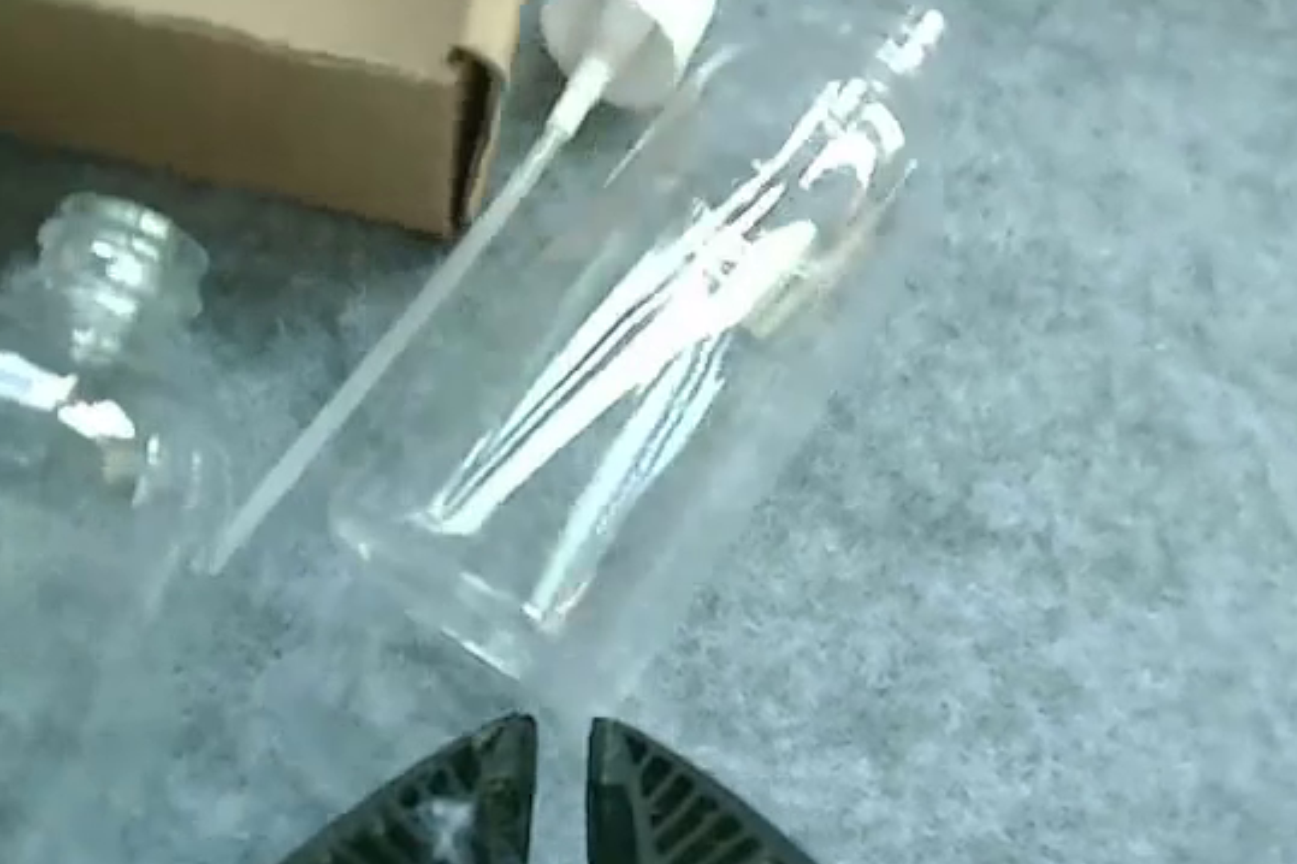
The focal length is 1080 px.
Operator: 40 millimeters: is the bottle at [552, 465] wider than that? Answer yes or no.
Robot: Yes
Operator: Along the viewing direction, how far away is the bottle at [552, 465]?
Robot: 15.5 centimeters
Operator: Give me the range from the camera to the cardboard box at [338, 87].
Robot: 12.7 centimeters
